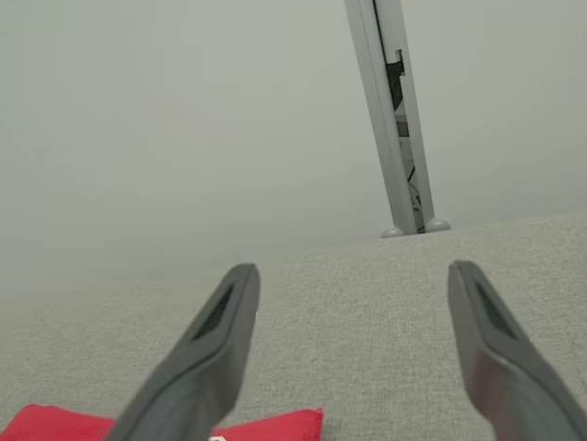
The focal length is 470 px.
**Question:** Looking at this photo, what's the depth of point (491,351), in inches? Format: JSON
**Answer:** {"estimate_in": 3.0}

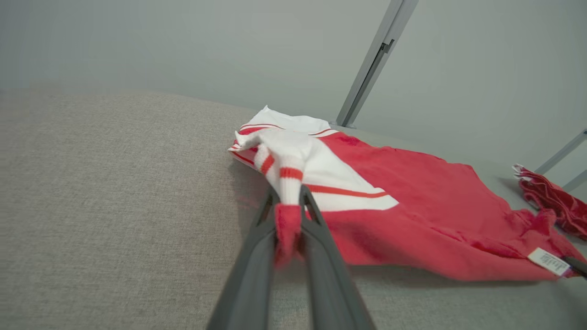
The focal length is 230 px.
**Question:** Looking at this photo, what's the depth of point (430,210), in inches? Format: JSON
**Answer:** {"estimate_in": 10.2}

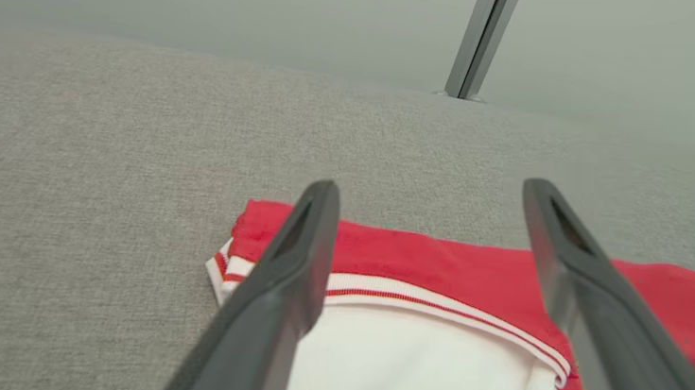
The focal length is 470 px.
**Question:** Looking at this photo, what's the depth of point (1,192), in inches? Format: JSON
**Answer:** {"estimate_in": 10.0}

